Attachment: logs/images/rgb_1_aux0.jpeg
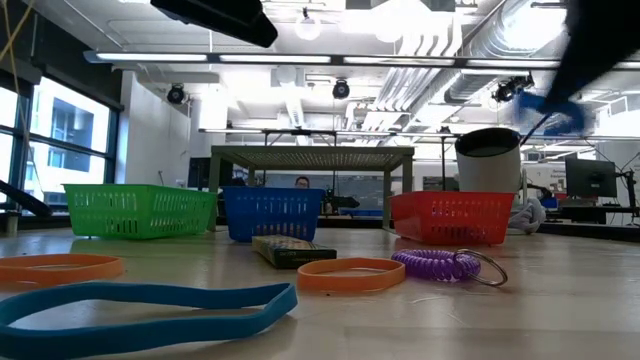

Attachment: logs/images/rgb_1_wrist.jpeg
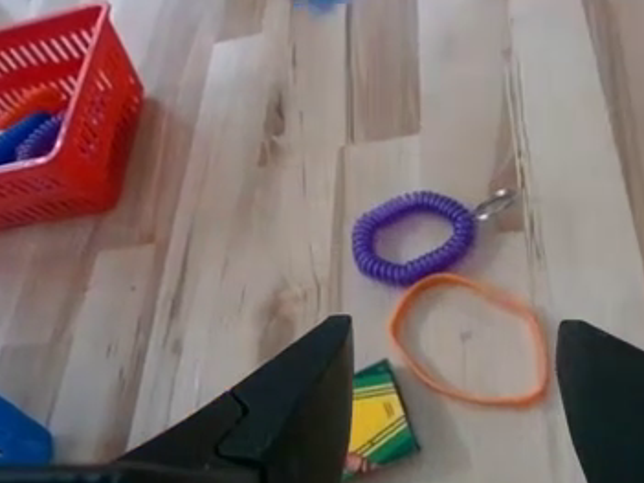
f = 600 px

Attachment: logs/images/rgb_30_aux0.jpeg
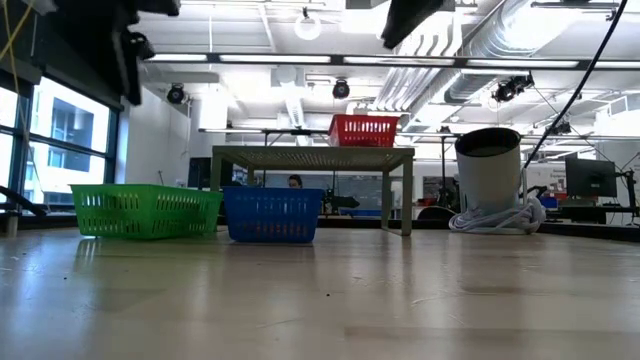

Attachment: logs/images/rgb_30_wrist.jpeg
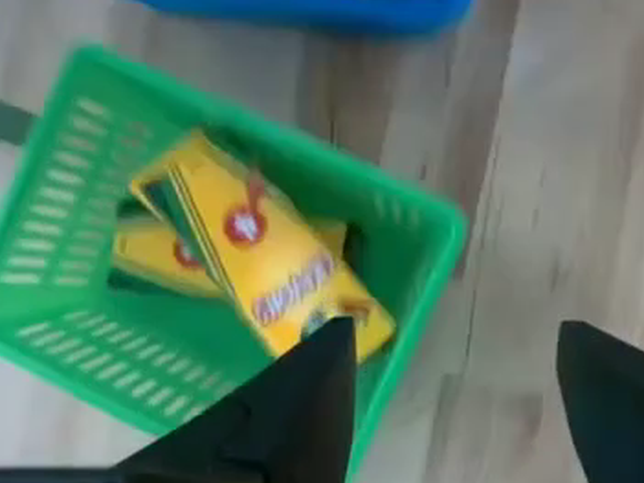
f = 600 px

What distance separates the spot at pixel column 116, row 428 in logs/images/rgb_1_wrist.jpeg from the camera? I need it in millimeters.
273mm
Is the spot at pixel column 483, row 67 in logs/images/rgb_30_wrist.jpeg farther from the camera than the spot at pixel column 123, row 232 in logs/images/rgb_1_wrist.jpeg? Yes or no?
no
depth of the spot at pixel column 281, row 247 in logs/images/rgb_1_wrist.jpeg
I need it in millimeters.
289mm
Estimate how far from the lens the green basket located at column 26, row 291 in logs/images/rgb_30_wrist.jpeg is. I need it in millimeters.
246mm
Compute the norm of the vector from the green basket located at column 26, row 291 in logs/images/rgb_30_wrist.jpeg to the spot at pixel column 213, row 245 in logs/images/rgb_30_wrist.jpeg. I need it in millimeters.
85mm
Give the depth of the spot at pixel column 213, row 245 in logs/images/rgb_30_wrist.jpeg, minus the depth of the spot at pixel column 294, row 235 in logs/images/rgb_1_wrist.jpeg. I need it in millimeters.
-76mm
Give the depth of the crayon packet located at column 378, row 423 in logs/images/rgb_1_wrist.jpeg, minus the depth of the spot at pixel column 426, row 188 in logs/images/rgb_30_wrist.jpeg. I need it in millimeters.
-34mm
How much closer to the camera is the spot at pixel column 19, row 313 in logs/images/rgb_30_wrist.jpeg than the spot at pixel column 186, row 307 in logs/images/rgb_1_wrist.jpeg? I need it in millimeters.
48mm
